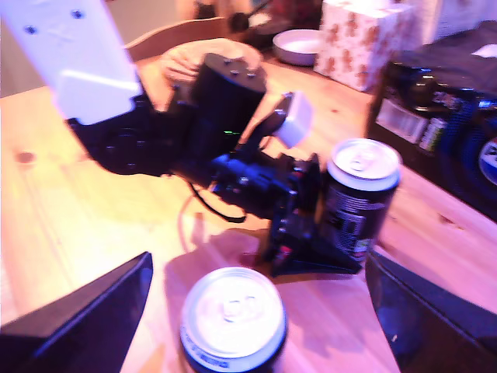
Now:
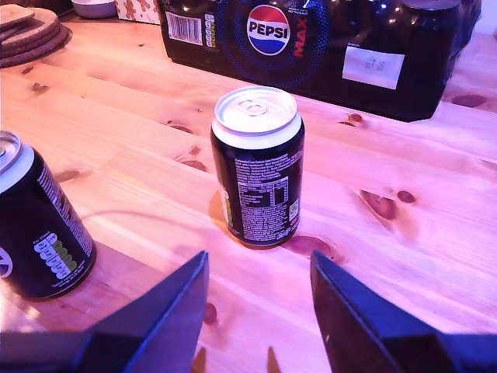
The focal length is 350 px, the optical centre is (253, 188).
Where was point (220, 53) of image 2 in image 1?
[433, 158]
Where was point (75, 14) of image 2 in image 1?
[272, 54]
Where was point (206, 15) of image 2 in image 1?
[434, 119]
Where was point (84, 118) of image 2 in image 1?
hidden
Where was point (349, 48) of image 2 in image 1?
out of view
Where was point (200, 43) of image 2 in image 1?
[412, 141]
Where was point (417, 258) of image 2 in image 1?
out of view
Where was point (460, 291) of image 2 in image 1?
out of view
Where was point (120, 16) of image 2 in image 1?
[316, 69]
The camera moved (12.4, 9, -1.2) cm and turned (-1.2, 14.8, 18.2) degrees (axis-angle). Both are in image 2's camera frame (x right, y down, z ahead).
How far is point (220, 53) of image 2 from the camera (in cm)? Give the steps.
Same point in image 1: (433, 158)
Lens distortion: small
With the camera's turn undone = (433, 158) rotated by (1.2, -14.8, -18.2) degrees = (314, 117)
Parallax in x = 314 - 220 = 94 px
Pixels from centre = 314 - 253 = 61 px
Depth = (focal length * move right - pixels from centre * move ahead) / parallax = (350 * 12.4 - 61 * (-1.2)) / 94 = (4340 - (-73.2)) / 94 = 4413.2 / 94 = 46.9 cm
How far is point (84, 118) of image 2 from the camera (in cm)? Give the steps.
Same point in image 1: hidden, so can't triangulate
Depth ~ 44.3 cm
